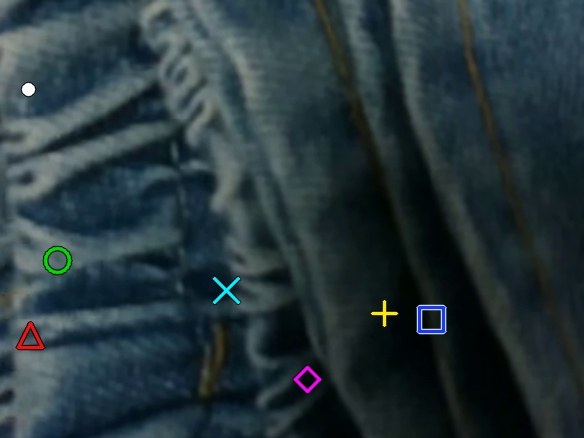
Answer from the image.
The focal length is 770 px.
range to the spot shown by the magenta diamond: 9.6 centimetres
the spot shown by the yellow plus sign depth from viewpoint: 9.6 centimetres
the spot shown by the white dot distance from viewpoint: 9.5 centimetres
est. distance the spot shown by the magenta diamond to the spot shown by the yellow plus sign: 1.2 centimetres
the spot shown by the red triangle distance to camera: 9.7 centimetres
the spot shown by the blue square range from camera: 9.7 centimetres
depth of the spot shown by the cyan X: 9.7 centimetres
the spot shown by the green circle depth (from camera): 9.7 centimetres
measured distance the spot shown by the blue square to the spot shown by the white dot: 5.7 centimetres
